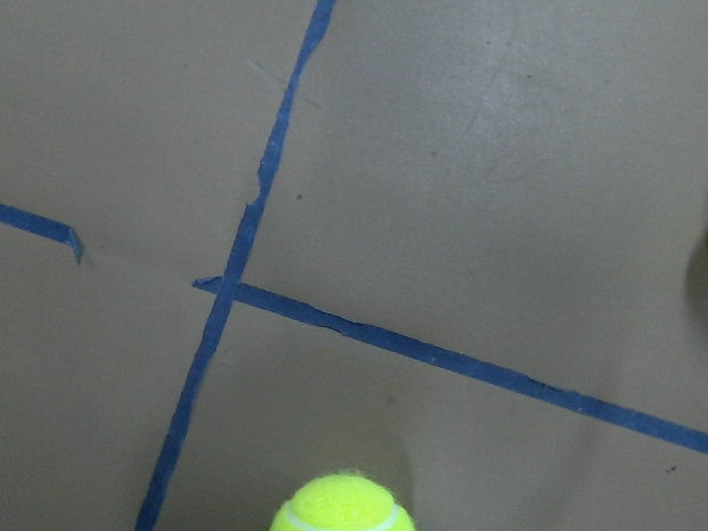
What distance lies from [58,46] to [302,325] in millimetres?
207

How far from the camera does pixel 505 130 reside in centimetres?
27.9

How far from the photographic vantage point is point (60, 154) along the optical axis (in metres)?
0.289

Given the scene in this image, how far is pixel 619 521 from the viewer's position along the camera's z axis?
0.870 feet

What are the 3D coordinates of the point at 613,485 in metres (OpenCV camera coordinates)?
(0.132, 0.112, 0.266)

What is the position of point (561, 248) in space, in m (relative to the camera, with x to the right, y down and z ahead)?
(0.108, -0.009, 0.275)

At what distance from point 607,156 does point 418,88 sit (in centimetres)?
10.6

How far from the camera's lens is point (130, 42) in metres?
0.292

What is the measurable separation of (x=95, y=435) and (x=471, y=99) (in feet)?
0.878

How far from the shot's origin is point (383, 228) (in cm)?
27.9

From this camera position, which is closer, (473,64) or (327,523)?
(327,523)

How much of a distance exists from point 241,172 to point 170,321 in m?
0.088

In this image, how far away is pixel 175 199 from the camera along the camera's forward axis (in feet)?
0.935

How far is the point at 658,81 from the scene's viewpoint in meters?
0.278

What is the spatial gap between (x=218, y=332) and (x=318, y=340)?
53 mm

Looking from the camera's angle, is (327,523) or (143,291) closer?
(327,523)

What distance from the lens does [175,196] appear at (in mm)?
285

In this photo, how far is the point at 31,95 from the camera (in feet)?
0.958

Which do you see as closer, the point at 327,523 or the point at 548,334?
the point at 327,523

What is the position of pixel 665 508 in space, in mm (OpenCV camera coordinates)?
(157, 123, 265)

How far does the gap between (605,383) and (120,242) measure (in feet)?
0.872
